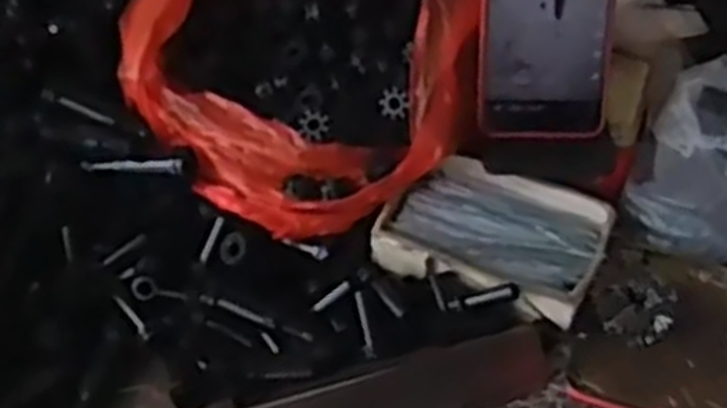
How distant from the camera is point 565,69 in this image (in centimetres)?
61.3

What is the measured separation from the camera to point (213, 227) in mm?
609

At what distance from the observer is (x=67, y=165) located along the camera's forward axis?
62.2cm

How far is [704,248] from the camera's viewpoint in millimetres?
627

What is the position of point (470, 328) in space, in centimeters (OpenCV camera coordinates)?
(5.9, 6.9, 57.5)

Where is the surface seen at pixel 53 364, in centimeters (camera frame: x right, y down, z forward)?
(-16.5, 8.6, 55.8)

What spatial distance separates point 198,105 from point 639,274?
0.914 ft

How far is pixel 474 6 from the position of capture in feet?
2.024

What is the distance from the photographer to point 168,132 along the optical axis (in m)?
0.622

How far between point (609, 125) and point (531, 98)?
6.0cm

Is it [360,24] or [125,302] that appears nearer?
[125,302]

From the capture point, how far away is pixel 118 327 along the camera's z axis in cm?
57.4

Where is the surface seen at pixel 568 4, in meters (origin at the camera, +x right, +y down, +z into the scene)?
(0.119, -0.116, 0.603)

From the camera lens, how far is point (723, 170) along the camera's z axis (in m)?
0.615

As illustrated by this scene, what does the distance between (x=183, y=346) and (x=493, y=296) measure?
174 millimetres

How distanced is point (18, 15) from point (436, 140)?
26.7 cm

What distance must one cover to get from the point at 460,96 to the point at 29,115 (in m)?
0.259

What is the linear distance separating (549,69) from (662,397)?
0.657 ft

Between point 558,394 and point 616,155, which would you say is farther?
point 616,155

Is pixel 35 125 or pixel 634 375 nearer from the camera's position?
pixel 634 375

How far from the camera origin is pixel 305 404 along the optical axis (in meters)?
0.545
